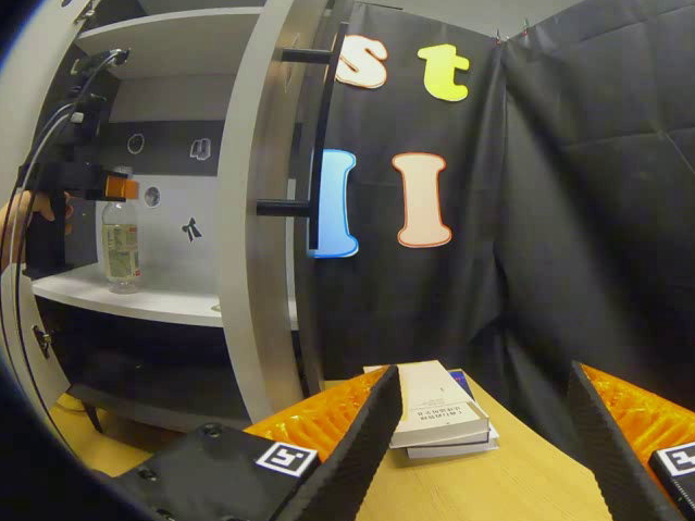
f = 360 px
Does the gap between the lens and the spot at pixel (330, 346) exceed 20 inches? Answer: Yes
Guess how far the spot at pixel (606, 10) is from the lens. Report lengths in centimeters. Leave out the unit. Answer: 52.3
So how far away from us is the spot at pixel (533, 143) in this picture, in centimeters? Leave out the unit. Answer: 87.4
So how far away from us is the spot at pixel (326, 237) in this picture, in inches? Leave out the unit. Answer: 33.9
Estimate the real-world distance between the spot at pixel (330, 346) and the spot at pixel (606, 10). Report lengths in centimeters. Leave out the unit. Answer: 138.6
